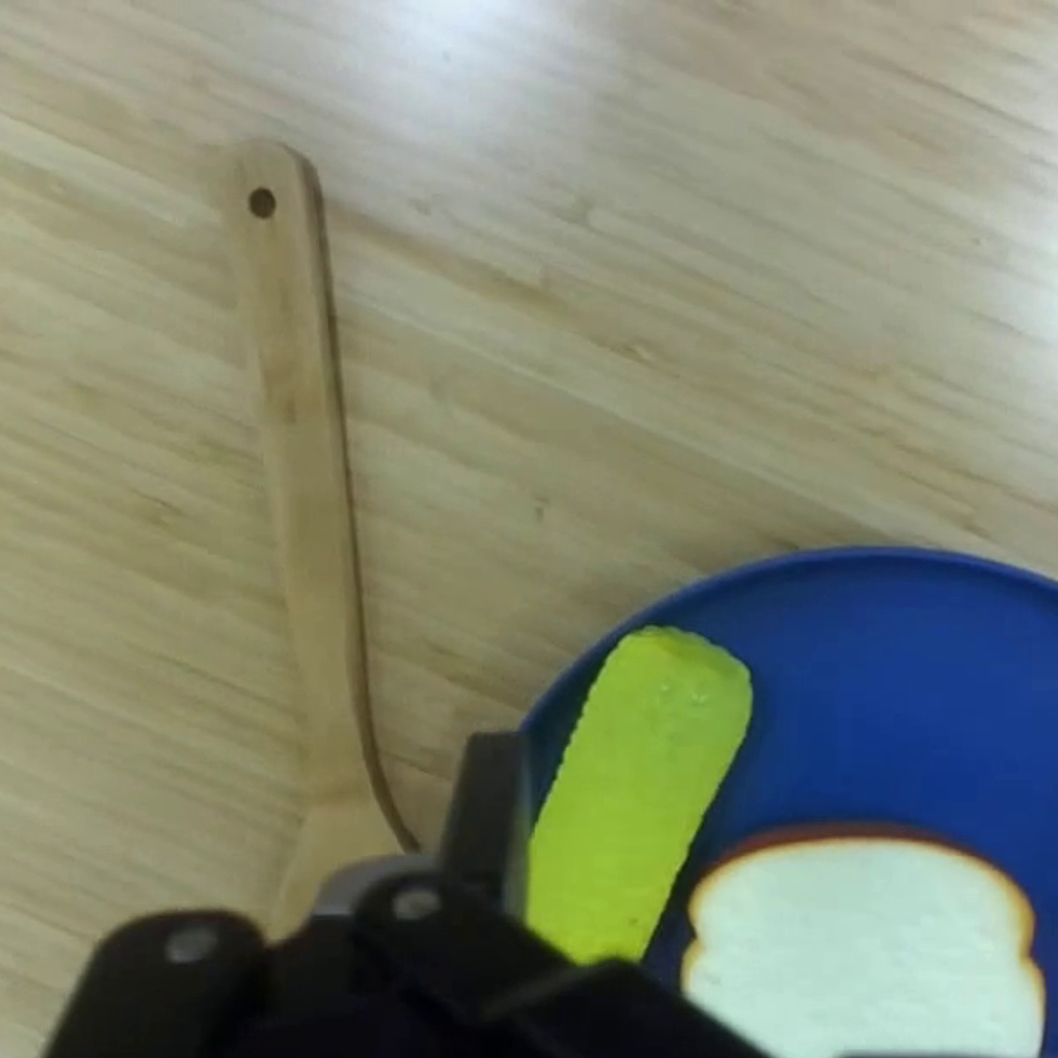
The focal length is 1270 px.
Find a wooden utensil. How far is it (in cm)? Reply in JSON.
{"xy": [273, 204], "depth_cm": 34.9}
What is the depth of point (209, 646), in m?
0.387
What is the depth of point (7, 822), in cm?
41.2
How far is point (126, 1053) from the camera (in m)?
0.094
